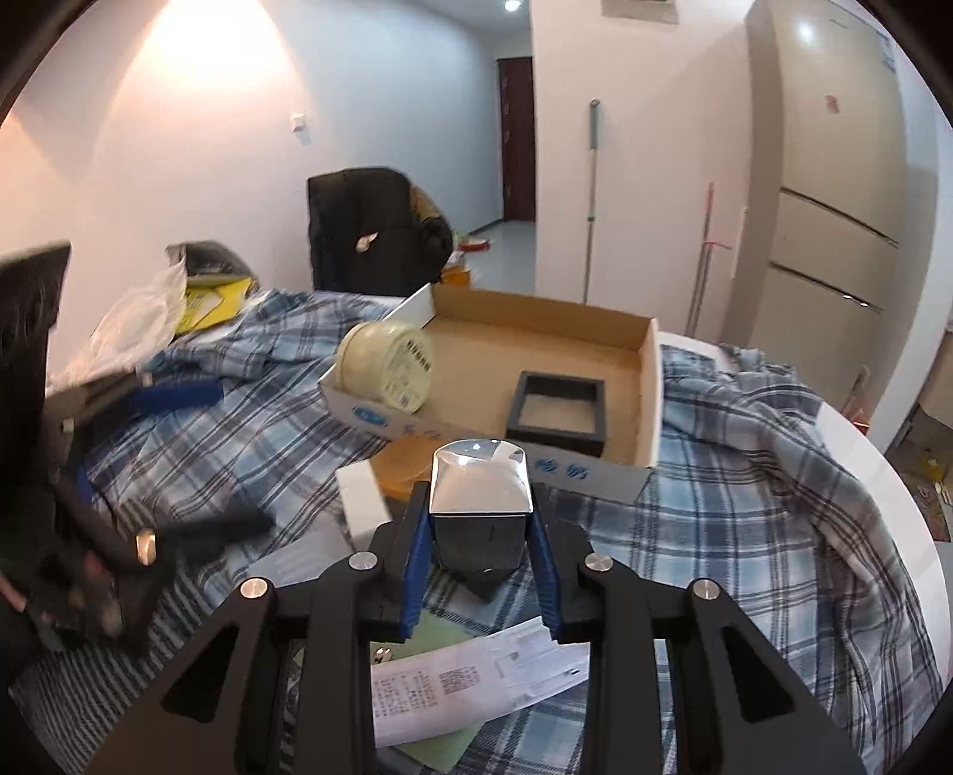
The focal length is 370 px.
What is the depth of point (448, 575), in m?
0.183
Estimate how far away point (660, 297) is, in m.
1.452
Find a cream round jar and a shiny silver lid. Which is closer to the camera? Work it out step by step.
Cream round jar: at (391, 373), depth ≈ 24.6 cm
Shiny silver lid: at (480, 498), depth ≈ 10.7 cm
Depths: 10.7 < 24.6
Closer: shiny silver lid
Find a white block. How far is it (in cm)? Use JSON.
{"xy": [361, 507], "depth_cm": 16.9}
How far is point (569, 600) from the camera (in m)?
0.068
